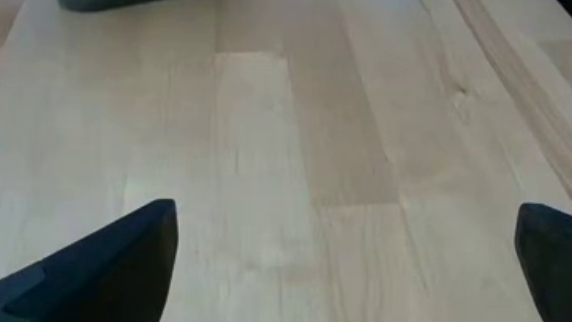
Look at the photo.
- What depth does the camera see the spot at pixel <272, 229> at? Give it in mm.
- 255 millimetres
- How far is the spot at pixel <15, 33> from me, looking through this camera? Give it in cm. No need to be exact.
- 35 centimetres
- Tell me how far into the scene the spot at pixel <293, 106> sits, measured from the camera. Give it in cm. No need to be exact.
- 31 centimetres
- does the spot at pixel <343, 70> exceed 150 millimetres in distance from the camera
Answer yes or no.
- yes
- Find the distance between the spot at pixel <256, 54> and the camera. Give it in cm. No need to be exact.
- 34 centimetres
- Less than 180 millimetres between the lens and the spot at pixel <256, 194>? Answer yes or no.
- no
